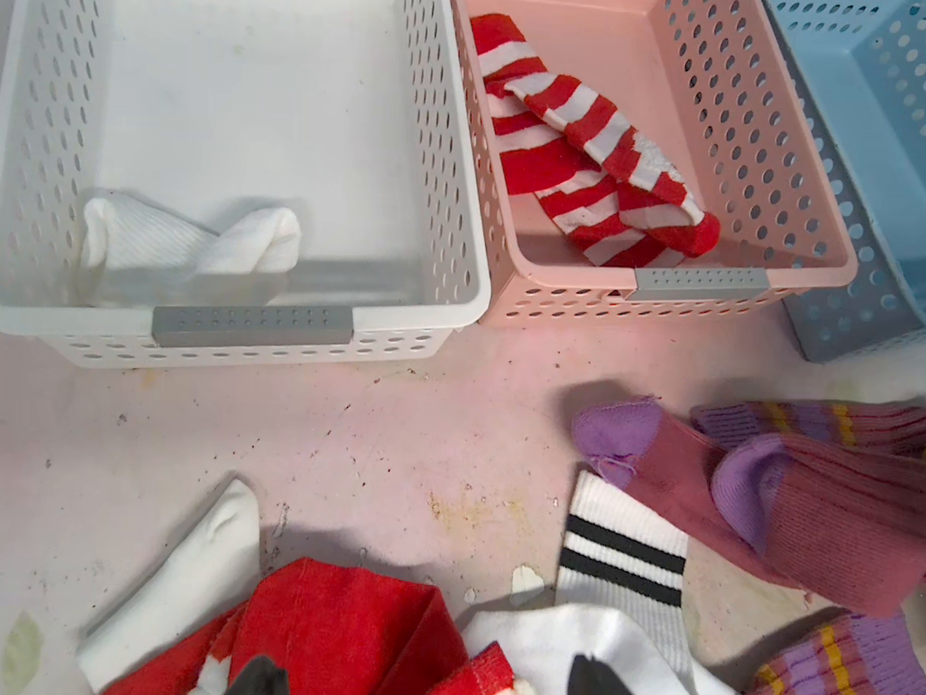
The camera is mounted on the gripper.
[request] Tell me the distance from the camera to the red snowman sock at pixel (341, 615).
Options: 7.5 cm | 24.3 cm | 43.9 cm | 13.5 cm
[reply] 24.3 cm
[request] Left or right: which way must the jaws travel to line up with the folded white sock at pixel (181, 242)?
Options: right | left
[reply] left
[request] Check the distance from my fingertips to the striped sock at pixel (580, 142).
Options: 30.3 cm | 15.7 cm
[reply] 30.3 cm
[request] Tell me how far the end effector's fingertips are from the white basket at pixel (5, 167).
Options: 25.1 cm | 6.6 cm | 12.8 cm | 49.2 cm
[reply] 25.1 cm
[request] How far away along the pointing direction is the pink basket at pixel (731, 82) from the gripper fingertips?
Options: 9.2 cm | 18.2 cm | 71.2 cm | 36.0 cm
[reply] 36.0 cm
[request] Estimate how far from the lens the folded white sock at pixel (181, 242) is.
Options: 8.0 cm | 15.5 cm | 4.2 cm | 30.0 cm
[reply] 30.0 cm
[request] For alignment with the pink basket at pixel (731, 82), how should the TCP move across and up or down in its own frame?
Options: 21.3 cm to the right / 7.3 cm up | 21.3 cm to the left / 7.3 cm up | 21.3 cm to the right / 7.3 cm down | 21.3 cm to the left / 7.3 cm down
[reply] 21.3 cm to the right / 7.3 cm up
